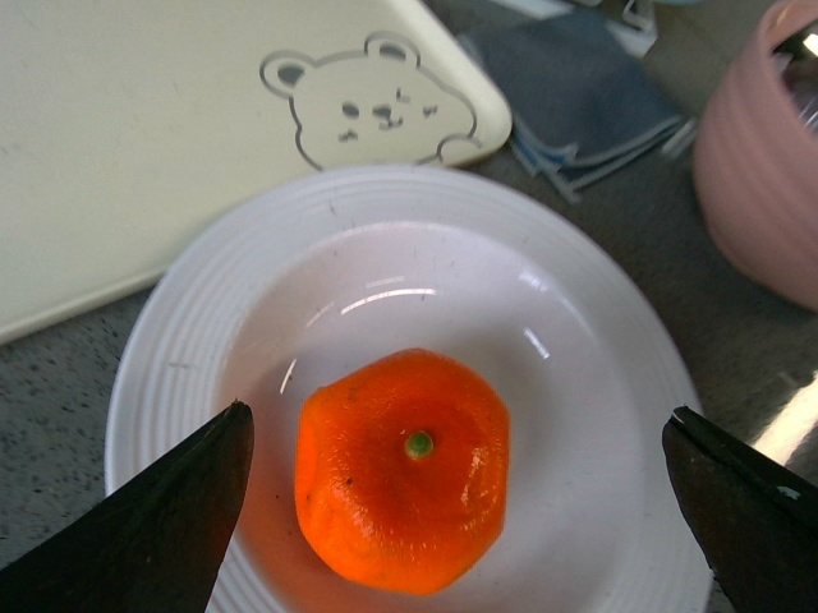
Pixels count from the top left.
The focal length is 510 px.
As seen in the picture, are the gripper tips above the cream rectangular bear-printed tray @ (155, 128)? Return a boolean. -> False.
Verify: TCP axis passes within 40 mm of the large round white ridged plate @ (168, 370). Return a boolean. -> false
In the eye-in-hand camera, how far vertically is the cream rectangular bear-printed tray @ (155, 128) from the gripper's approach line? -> Shift 26 mm up to line up.
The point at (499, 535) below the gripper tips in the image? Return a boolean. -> True.
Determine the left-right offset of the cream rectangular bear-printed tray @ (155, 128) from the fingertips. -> Probably 127 mm left.
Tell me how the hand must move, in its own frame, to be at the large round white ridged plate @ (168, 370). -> Move 83 mm left, 25 mm down and 51 mm forward.
